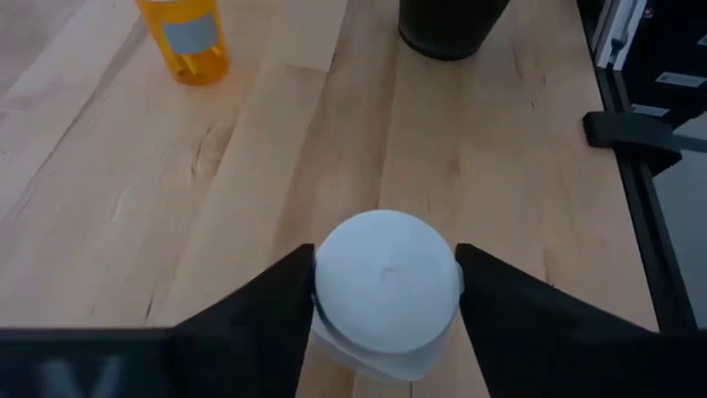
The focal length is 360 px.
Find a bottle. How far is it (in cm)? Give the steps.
Pixel: (182, 21)
Opposite edges: (158, 45), (222, 30)
Size in the image = sqrt((222 - 158)^2 + (45 - 30)^2) = 66 px
Physical size: about 3.7 cm
Distance = focal length * physical size / size in the image = 360 * 3.7 / 66 = 20.2 cm
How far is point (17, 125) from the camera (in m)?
0.204
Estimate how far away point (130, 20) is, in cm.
25.3
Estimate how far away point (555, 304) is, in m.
0.068
